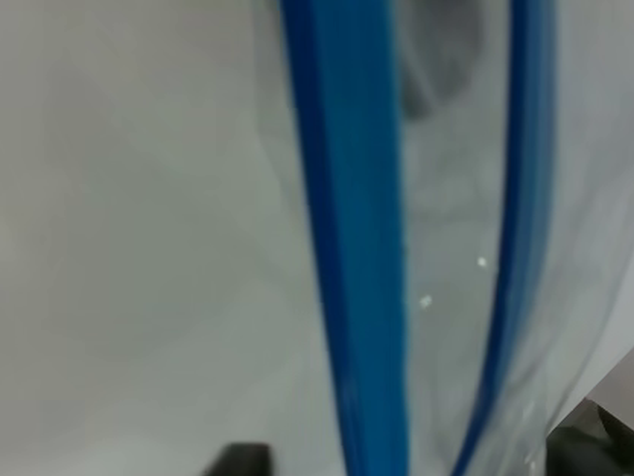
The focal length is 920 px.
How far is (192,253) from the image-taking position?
213 mm

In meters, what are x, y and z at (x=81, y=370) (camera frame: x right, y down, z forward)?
(-0.051, 0.029, 0.206)

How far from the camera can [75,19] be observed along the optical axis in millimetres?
164

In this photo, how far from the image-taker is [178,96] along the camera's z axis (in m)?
0.188

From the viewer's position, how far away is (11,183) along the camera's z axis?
170mm

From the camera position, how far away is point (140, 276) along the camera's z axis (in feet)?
0.674

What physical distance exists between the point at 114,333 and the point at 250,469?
104mm

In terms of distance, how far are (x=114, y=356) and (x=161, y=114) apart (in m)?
0.058

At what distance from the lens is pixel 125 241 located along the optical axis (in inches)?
7.76

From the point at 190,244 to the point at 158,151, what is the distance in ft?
0.091

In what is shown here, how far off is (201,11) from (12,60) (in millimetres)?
38

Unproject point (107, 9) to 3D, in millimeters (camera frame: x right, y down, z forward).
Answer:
(-36, -40, 168)

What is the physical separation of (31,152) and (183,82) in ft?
0.110

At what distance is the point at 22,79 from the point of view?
163 mm

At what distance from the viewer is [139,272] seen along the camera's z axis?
205 mm

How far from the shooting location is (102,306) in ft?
0.660

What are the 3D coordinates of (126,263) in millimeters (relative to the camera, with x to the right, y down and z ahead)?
(-40, 6, 201)
